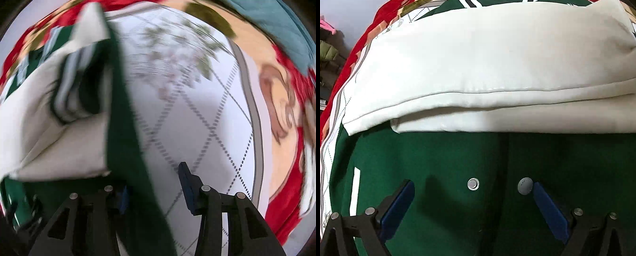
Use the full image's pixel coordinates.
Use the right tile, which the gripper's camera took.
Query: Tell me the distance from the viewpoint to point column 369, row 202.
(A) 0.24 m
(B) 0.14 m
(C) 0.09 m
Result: B
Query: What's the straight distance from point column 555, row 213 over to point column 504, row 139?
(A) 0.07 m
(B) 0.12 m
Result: A
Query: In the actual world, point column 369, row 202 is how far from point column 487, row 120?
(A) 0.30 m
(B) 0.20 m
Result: B
